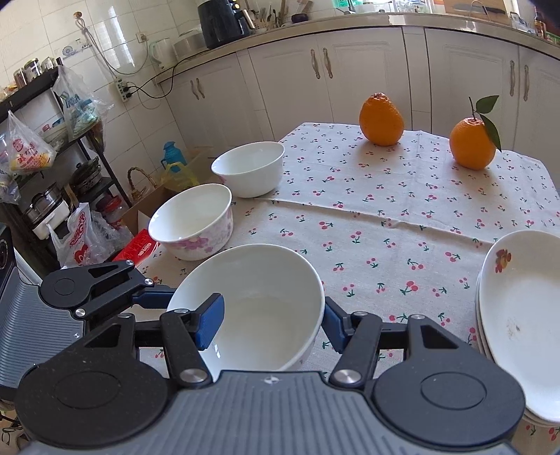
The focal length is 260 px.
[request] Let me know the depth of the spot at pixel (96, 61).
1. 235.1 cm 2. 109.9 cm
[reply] 2.
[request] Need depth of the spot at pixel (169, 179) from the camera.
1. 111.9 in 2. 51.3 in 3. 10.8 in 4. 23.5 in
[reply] 2.
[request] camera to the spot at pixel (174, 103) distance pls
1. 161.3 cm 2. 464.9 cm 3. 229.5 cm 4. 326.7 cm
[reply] 1.
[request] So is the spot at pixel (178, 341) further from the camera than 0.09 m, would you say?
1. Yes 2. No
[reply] 2.
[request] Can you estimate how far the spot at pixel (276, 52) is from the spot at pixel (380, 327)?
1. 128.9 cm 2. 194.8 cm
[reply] 1.
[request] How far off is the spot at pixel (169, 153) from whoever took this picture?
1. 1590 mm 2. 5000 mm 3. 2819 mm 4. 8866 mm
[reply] 1.
